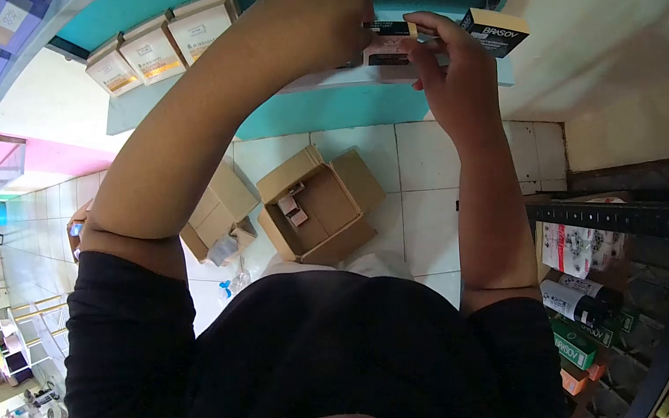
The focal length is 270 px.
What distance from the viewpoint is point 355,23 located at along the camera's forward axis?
0.15m

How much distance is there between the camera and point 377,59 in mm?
267

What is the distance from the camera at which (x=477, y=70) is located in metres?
0.19

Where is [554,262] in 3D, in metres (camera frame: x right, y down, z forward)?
(0.406, 0.105, 0.374)

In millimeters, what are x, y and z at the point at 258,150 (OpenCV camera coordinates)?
(-281, -216, 960)

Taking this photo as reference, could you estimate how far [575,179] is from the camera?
83.3cm

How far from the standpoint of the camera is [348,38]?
15.3cm

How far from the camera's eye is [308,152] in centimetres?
87.8

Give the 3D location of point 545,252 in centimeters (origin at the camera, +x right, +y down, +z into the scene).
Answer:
(40.2, 8.7, 39.9)

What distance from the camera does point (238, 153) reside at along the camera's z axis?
979mm

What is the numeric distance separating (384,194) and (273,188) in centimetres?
36.8

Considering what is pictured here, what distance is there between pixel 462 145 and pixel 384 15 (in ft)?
0.63

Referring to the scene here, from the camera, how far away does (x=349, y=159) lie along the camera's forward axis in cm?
86.3

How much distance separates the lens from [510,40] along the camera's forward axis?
21.5 cm
